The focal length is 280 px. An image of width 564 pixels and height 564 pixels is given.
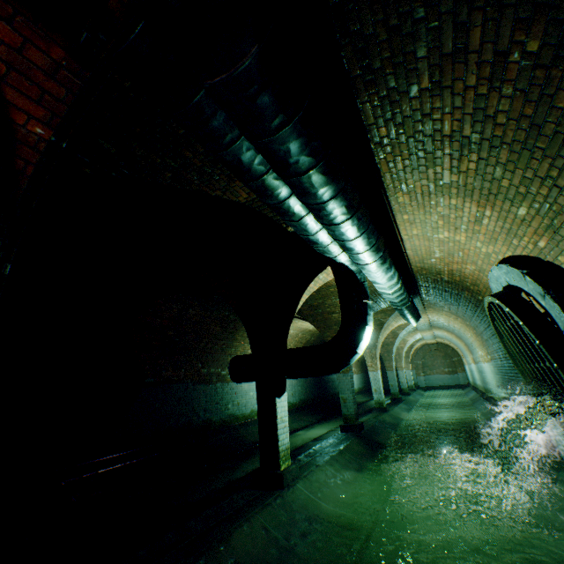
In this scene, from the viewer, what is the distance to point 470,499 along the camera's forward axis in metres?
4.96

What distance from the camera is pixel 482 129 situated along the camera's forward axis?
9.00ft

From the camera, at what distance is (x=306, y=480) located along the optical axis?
515 centimetres

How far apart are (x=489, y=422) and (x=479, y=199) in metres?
10.3

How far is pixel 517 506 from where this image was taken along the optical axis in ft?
14.1

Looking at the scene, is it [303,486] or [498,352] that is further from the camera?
[498,352]

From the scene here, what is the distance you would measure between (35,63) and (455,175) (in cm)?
410

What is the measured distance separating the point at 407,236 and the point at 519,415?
7.16m

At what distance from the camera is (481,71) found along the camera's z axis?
2.25 m

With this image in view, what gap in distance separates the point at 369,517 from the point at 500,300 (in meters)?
3.91

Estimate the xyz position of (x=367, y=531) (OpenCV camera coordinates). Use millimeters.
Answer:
(1207, 3509, 3961)

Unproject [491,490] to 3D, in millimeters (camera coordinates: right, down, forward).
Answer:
(3670, 3655, 4945)

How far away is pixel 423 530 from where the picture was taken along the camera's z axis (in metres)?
4.11

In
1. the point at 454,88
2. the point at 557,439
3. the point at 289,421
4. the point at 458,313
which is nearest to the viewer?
the point at 454,88

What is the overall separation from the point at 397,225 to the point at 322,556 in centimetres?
515

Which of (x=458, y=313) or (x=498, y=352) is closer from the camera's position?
(x=498, y=352)

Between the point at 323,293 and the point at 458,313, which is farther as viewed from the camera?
the point at 458,313

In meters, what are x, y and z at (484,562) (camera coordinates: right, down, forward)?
(2.39, 3.32, 3.34)

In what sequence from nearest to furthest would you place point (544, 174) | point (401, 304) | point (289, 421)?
point (544, 174) < point (401, 304) < point (289, 421)

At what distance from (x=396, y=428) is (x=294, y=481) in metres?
7.16

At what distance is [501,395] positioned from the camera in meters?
10.9

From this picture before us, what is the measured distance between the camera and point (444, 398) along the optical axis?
21.8 metres

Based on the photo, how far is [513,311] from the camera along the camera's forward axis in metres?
4.05
